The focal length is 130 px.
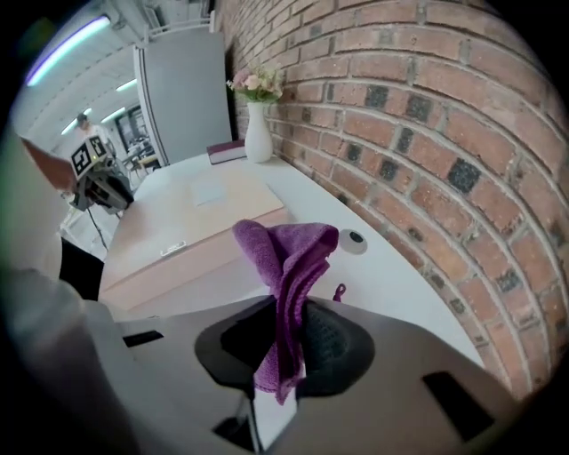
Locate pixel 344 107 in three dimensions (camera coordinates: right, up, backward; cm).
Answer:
(12.4, 25.7, -21.6)

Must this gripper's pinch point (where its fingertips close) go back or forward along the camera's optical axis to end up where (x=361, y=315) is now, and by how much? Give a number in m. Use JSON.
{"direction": "back", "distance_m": 0.041}

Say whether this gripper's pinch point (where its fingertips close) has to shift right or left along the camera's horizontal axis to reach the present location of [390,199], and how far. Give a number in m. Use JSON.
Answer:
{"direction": "right", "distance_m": 0.212}

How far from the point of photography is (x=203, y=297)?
17.0 centimetres

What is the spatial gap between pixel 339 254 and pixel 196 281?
245 millimetres

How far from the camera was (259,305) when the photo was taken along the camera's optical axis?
0.085 metres

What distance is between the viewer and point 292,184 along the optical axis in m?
0.368

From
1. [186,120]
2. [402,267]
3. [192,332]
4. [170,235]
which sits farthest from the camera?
[186,120]

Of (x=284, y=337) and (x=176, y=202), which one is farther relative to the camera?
(x=176, y=202)

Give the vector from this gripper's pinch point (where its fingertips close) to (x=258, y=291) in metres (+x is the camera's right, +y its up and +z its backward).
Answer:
(-0.034, -0.040, -0.077)

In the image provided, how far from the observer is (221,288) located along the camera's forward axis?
182 mm

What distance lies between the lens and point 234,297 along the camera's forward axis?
0.176 m

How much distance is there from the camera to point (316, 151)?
347mm

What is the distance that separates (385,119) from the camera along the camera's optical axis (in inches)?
6.48

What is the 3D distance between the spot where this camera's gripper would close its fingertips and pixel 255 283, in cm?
9.8

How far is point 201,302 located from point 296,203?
0.887 feet

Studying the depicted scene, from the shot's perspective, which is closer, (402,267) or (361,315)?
(361,315)

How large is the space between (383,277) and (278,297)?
204mm

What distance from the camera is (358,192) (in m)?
0.284

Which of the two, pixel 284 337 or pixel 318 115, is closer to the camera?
pixel 284 337

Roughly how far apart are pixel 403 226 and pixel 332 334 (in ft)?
0.868

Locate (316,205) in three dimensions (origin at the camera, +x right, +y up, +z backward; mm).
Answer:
(72, 51, -309)

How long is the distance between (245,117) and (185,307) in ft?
3.225

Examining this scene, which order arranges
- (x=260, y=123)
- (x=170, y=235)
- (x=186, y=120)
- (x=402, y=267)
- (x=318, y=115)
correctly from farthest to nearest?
(x=186, y=120)
(x=260, y=123)
(x=318, y=115)
(x=402, y=267)
(x=170, y=235)

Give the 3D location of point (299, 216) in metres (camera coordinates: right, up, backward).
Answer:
(0.027, 0.024, -0.283)

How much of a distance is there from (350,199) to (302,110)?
0.291m

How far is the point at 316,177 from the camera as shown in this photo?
15.20 inches
